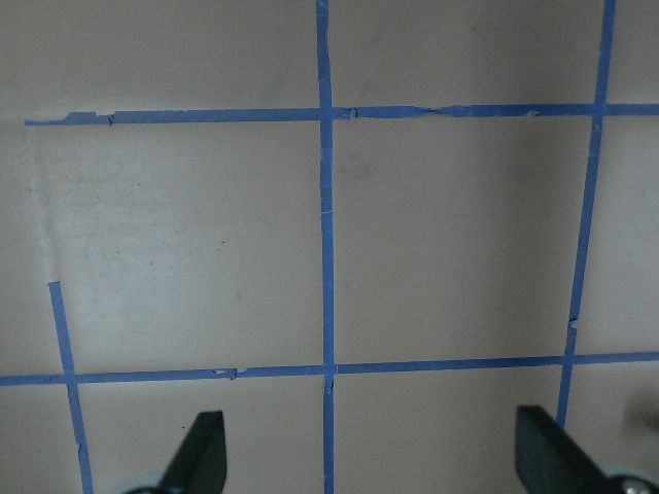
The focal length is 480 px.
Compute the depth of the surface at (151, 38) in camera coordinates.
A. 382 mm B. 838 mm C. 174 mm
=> A
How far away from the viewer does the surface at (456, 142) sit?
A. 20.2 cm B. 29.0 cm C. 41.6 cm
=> C
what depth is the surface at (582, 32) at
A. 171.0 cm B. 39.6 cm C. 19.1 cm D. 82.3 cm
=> B
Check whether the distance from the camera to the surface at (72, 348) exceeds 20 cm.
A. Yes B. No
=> A
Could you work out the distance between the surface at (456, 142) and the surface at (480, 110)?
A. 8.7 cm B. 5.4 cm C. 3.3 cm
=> C
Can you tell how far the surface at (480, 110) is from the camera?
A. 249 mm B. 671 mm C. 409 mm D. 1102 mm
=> C
